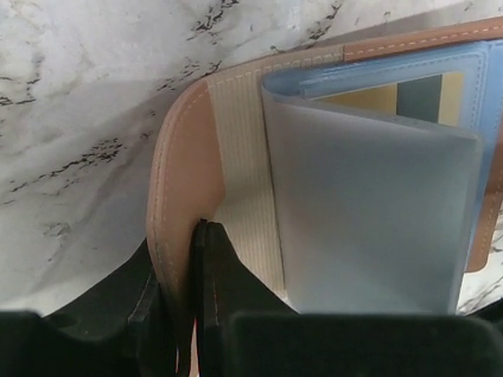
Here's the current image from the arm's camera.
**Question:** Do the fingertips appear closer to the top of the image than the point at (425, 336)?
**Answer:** Yes.

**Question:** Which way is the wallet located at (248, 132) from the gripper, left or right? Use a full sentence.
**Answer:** To center on the wallet located at (248, 132), the arm must translate right.

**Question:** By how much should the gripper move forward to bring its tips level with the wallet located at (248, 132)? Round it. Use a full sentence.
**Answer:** Looking down the gripper's axis, the fingertips are behind the wallet located at (248, 132) by 2 cm.

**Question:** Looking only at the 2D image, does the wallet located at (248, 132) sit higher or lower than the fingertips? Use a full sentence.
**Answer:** The wallet located at (248, 132) is higher in the 2D image.

